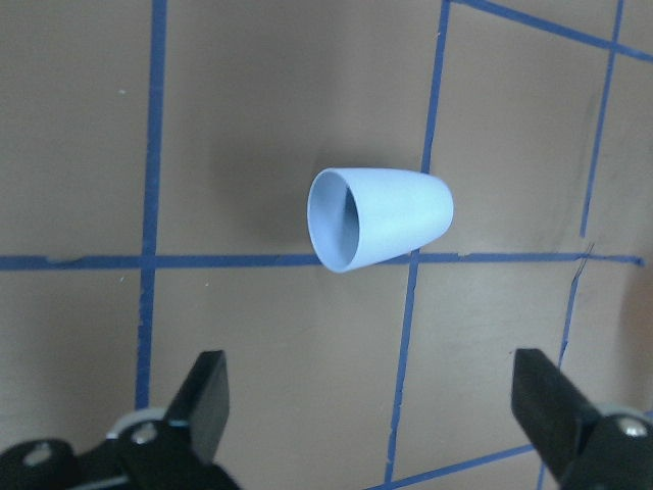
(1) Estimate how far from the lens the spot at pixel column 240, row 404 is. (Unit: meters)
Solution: Approximately 0.397 meters
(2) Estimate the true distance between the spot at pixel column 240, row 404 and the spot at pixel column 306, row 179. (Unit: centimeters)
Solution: Approximately 19.5 centimeters
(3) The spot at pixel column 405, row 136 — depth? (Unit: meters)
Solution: Approximately 0.429 meters
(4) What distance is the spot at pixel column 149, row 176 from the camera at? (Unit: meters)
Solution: Approximately 0.337 meters
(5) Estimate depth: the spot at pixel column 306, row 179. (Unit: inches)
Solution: Approximately 15.4 inches
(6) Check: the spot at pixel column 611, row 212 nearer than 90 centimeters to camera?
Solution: Yep
